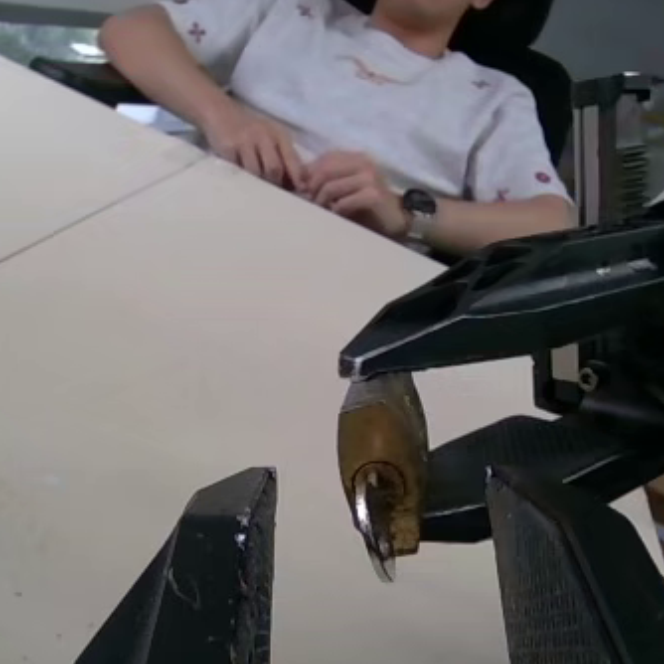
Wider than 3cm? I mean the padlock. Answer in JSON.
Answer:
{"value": false}
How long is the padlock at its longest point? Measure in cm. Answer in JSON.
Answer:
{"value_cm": 2.7}
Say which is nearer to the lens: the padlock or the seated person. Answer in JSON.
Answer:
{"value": "padlock"}
